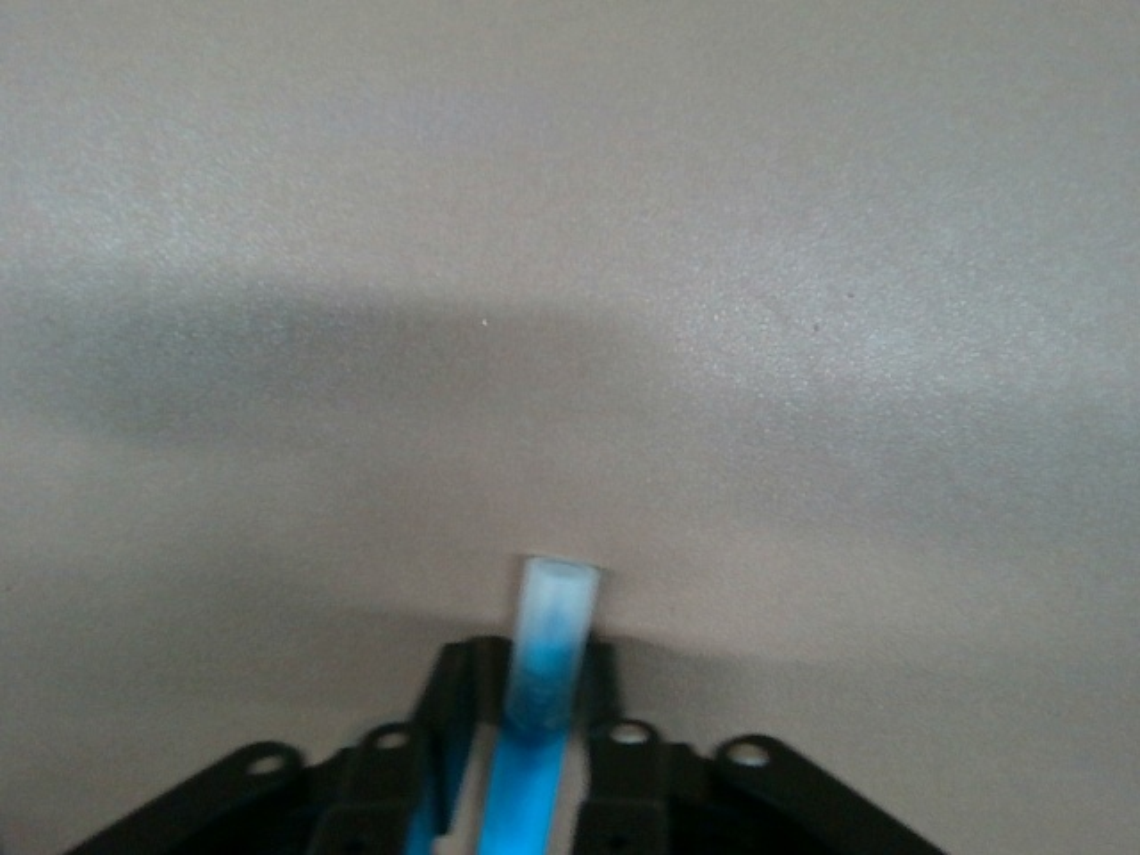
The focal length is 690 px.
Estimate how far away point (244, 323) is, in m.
0.149
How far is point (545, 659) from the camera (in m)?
0.145
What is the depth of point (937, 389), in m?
0.150
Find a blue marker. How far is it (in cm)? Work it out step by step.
Position in the image: (560, 588)
Edges: (504, 704), (572, 716)
Size in the image = √((572 - 504)² + (716 - 704)²) = 69 px
Actual size ≈ 1.5 cm
Distance = focal length × actual size / size in the image = 690 × 1.5 / 69 = 15.0 cm
